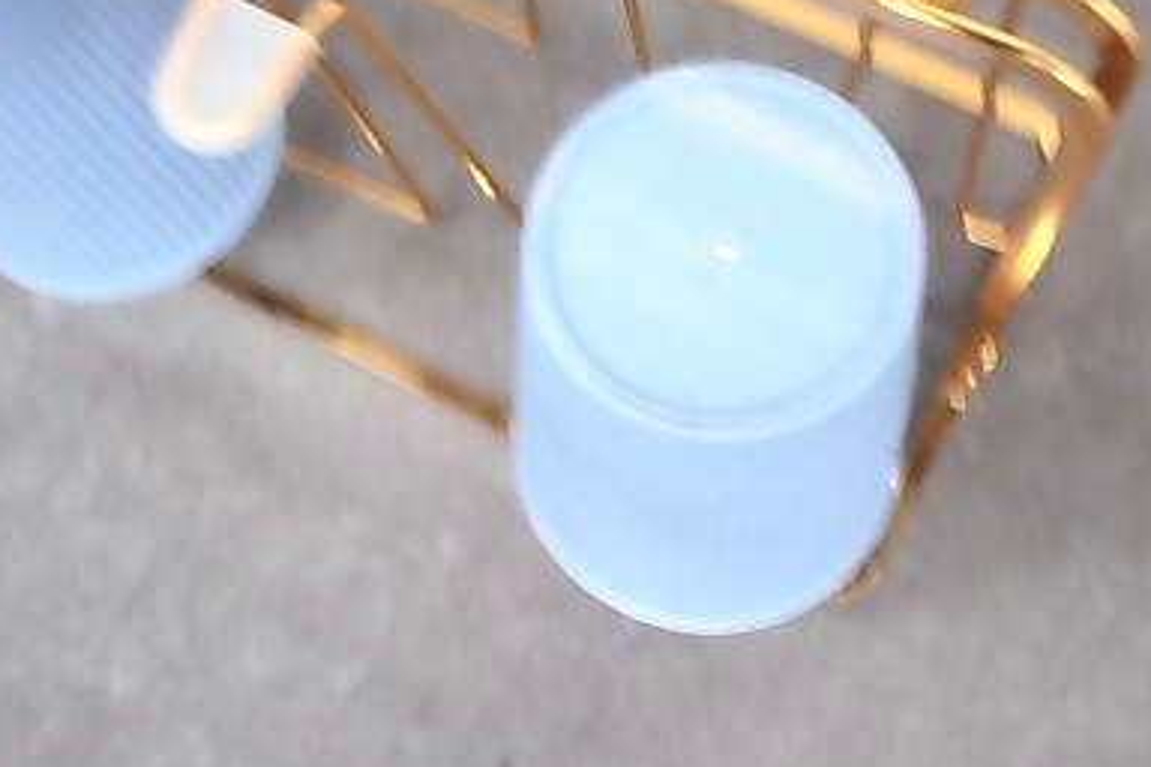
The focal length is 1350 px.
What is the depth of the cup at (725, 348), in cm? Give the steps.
Physical size ≈ 5.7 cm
Edges: (518, 323), (911, 372)
Size in the image = √((911 − 518)² + (372 − 323)²) = 396 px
Distance from the camera = focal length × physical size / size in the image = 1350 × 5.7 / 396 = 19.4 cm
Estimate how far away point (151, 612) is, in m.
0.342
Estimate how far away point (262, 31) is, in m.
0.204
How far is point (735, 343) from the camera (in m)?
0.185
